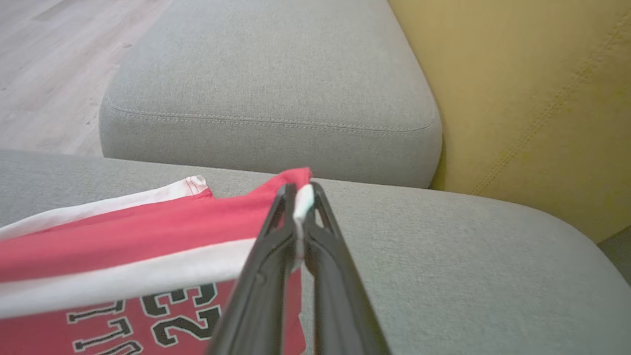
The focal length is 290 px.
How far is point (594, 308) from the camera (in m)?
0.236
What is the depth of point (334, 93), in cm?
43.7
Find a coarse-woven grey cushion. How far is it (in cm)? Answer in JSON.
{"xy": [269, 83], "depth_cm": 43.7}
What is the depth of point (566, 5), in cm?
28.4
